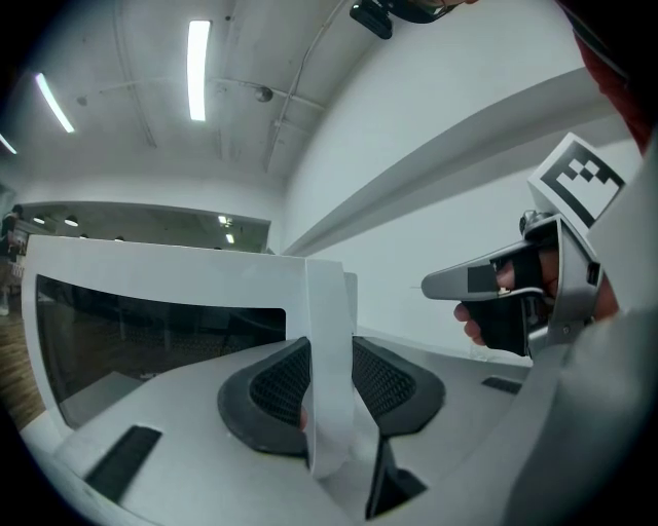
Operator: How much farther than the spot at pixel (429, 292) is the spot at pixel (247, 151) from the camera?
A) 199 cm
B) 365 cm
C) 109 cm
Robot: A
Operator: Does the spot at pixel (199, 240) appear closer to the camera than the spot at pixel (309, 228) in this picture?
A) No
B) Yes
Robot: A
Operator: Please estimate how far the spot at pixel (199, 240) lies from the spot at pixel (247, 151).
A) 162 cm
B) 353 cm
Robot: B
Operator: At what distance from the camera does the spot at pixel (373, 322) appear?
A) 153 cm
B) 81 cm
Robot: B
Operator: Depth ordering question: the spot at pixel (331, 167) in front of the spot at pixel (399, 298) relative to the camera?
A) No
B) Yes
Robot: A
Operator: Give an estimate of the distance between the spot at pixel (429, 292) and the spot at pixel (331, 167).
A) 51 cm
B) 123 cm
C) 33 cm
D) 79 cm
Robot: B
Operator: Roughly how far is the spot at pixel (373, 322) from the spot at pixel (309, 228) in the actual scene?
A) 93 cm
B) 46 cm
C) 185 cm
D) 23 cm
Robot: A
